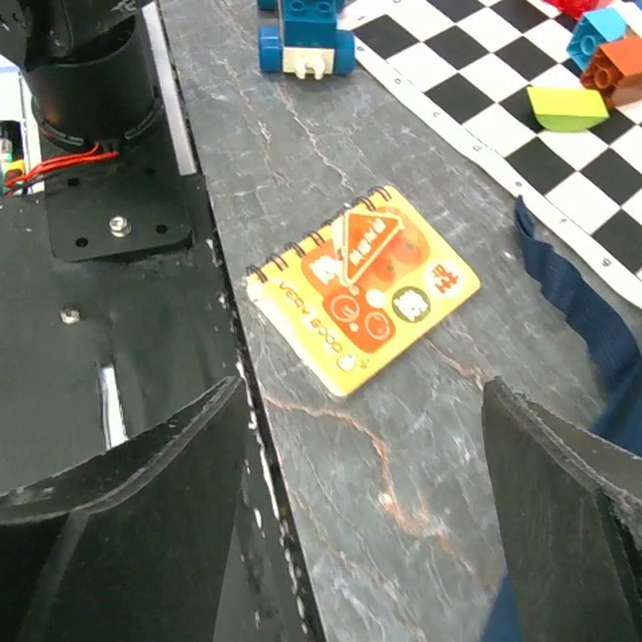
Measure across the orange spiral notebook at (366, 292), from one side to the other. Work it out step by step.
Physical size ≈ 8.1 cm
Edges: (317, 230), (410, 346)
Apparent size = √((410 − 317)² + (346 − 230)²) = 149 px
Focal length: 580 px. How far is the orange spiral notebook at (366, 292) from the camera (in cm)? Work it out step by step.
Depth = focal length × physical size / apparent size = 580 × 8.1 / 149 = 31.5 cm
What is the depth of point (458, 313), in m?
0.322
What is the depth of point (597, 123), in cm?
40.4
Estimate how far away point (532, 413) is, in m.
0.113
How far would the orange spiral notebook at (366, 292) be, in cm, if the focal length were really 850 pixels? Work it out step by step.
Depth = focal length × physical size / apparent size = 850 × 8.1 / 149 = 46.2 cm
